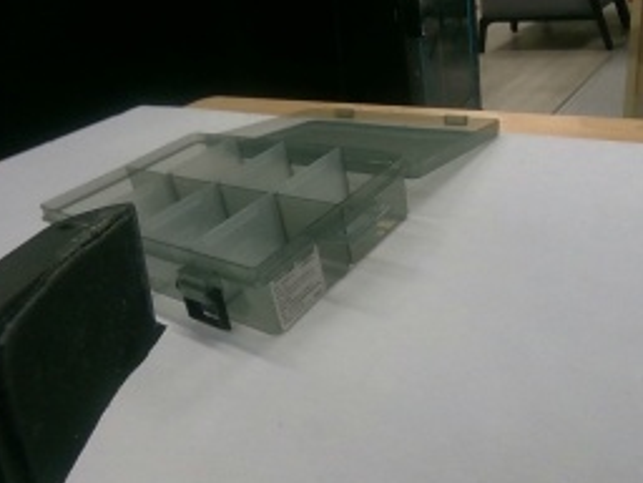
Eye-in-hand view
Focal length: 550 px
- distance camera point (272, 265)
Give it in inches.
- It's roughly 9.9in from the lens.
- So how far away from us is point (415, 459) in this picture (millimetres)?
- 185mm.
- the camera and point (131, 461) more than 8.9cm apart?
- Yes.
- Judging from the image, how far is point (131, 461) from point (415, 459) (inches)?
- Just about 4.3in.
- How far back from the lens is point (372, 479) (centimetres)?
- 18.4cm, roughly.
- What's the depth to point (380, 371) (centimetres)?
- 22.5cm from the camera.
